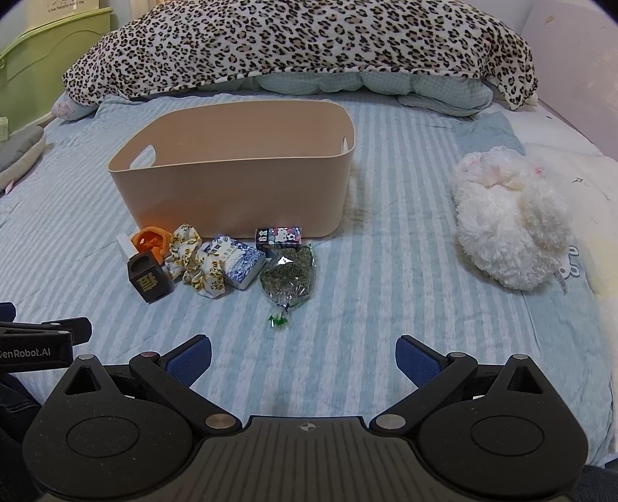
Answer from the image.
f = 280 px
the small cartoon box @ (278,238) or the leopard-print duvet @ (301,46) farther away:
The leopard-print duvet
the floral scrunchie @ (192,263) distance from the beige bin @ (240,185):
9.4 centimeters
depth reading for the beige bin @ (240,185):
27.9 centimeters
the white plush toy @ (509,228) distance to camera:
26.9 centimeters
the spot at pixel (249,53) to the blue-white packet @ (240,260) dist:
65.7 centimeters
